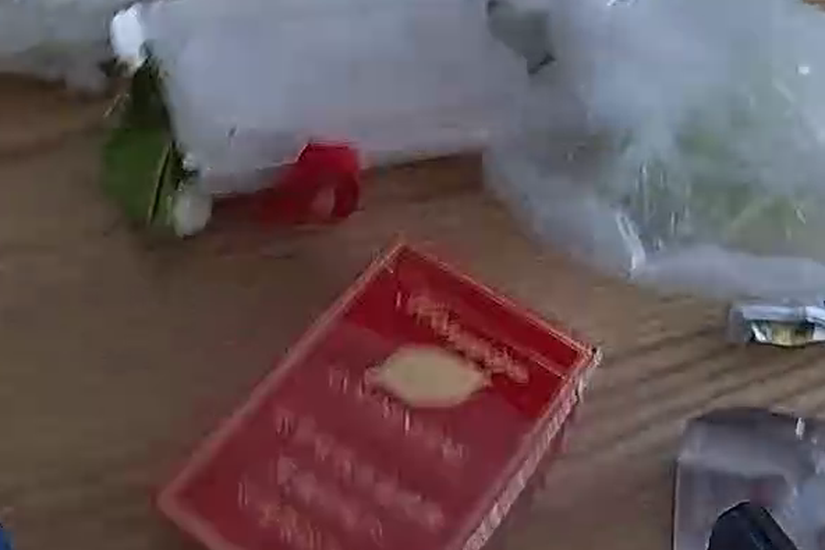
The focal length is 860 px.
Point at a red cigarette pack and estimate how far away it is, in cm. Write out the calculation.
Position in the image: (375, 461)
Edges: (279, 364), (500, 520)
Size in the image = sqrt((500 - 279)^2 + (520 - 364)^2) = 271 px
Real size ≈ 5.4 cm
Depth = focal length * real size / size in the image = 860 * 5.4 / 271 = 17.1 cm
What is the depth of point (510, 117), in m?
0.216
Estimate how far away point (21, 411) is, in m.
0.186
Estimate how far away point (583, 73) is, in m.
0.200
